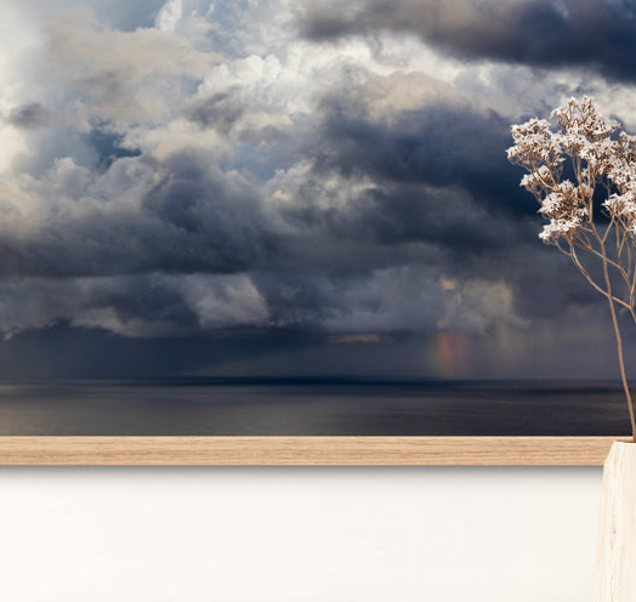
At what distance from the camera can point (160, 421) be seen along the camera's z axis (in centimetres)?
137

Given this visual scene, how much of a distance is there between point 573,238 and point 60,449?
0.71 metres

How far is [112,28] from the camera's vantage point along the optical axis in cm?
139

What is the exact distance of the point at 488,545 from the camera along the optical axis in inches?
54.8

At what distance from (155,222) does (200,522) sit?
40cm

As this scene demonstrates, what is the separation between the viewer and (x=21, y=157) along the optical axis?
1380 mm

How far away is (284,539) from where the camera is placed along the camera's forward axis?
4.55 ft

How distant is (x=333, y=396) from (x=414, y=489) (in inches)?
6.4

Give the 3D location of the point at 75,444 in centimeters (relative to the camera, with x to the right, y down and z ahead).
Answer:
(-31, 19, 136)

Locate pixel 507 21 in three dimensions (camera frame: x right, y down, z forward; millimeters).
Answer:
(248, -365, 1405)

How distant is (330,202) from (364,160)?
0.07 meters

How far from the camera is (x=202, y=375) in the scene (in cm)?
137

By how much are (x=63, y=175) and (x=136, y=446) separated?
1.19 feet

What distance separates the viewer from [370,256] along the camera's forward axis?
139 cm

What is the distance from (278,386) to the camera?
1.38 m

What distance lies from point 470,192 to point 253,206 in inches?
11.1

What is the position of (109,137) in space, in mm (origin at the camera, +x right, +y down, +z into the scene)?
(-271, -212, 1385)

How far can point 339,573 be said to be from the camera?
4.54 feet
